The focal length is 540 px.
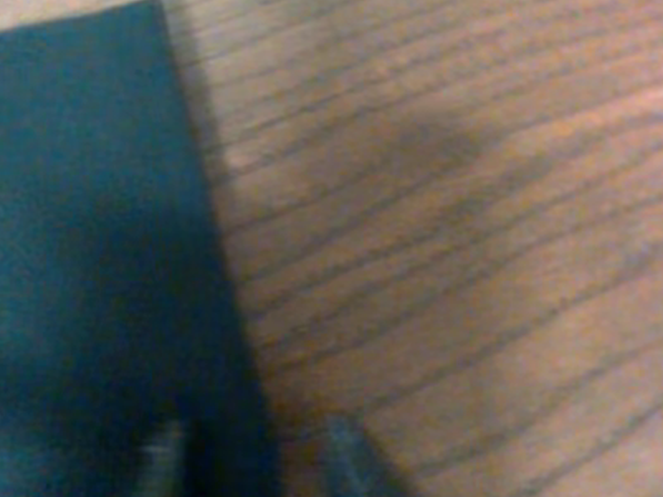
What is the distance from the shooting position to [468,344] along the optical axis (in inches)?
4.33

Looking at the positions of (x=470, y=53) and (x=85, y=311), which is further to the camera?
(x=470, y=53)

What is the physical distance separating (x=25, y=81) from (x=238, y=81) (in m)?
0.045

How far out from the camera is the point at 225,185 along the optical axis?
0.110 m

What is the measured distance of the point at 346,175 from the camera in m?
0.114

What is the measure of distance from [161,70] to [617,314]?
106 millimetres

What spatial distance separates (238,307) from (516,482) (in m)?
0.062

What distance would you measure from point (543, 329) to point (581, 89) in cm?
5.3

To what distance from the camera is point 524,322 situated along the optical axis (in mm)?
112

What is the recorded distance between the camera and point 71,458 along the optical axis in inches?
3.71

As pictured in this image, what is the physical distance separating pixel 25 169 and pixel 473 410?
0.334 ft

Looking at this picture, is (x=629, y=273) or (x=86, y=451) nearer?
(x=86, y=451)

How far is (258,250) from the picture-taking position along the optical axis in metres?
0.108

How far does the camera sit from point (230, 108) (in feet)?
0.373

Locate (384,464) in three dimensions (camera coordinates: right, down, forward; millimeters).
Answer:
(7, 30, 75)

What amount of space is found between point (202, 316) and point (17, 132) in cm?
5.5

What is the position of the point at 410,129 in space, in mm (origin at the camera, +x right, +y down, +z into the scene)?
(16, -25, 117)

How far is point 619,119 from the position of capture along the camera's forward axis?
0.405ft

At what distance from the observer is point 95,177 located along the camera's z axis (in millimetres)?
105

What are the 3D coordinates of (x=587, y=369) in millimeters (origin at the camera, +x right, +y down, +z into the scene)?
(49, 24, 112)

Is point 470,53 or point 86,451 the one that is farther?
point 470,53
